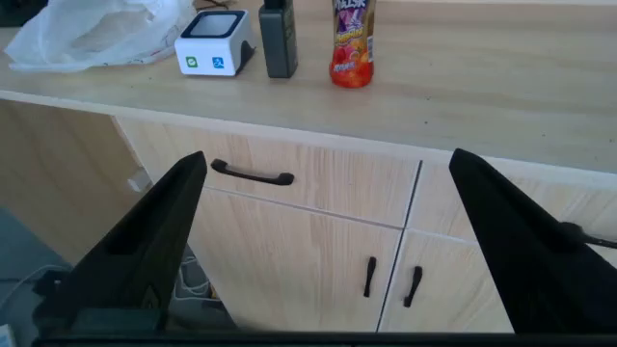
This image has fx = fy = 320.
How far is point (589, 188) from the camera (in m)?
0.332
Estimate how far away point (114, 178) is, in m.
1.382
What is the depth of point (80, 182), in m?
1.249
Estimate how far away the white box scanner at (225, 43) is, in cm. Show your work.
True size ≈ 13.2 cm
Endpoints: (174, 43), (255, 43)
Apparent size = 255 - 174 = 81 px
Distance from the camera = focal length · true size / apparent size = 320 · 13.2 / 81 = 52.1 cm
